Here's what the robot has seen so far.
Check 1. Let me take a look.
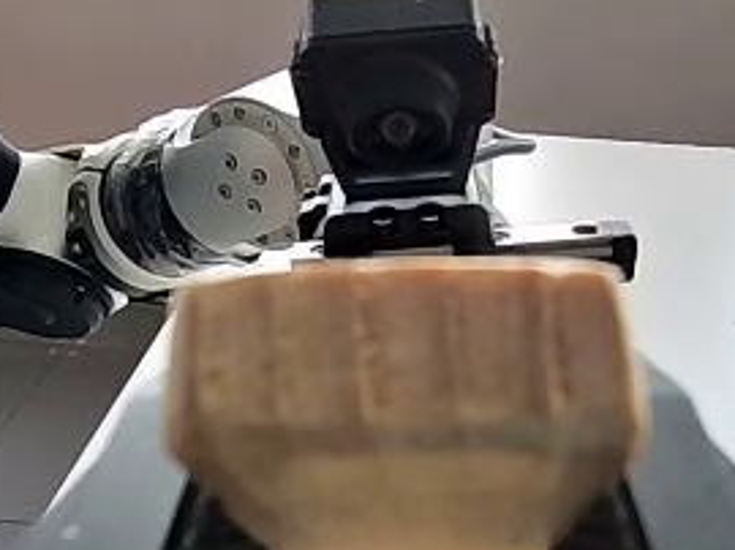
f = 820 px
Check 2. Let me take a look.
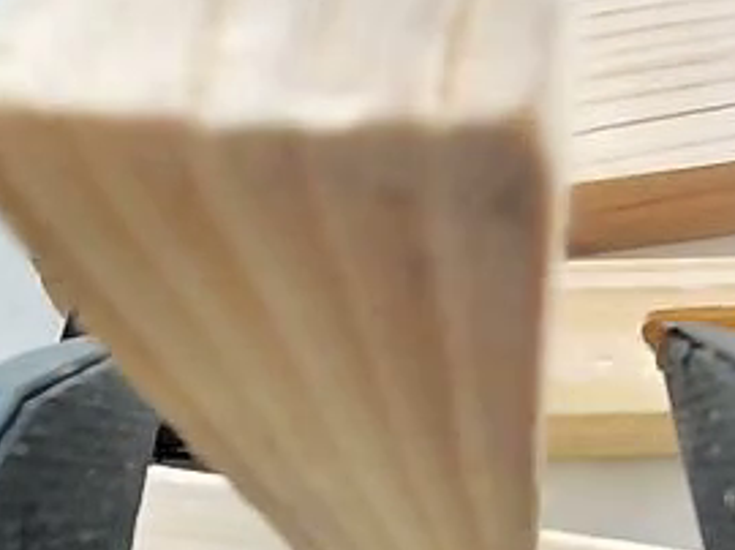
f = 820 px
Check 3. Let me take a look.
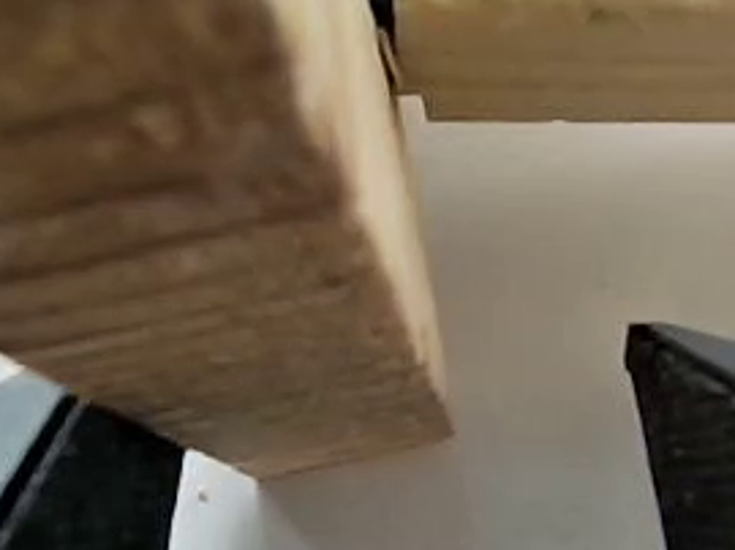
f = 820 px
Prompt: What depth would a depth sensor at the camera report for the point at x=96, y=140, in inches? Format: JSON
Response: {"value_in": 1.6}

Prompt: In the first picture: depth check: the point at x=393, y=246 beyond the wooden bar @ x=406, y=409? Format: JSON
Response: {"value": true}

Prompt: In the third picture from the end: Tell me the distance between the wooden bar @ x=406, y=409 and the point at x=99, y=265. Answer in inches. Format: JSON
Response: {"value_in": 14.4}

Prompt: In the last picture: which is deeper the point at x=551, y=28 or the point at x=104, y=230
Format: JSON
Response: {"value": "point at x=551, y=28"}

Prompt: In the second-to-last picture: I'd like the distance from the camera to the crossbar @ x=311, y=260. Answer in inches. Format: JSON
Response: {"value_in": 1.9}

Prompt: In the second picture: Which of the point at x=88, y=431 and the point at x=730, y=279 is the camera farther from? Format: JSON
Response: {"value": "point at x=730, y=279"}

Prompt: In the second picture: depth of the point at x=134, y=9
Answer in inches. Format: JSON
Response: {"value_in": 1.8}

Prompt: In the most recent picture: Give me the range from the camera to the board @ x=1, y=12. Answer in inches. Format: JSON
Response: {"value_in": 1.3}

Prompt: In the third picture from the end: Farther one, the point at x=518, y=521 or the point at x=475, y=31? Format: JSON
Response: {"value": "point at x=475, y=31"}

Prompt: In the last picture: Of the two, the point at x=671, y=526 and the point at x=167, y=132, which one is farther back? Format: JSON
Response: {"value": "point at x=671, y=526"}

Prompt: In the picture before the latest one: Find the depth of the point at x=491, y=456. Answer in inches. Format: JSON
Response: {"value_in": 2.5}

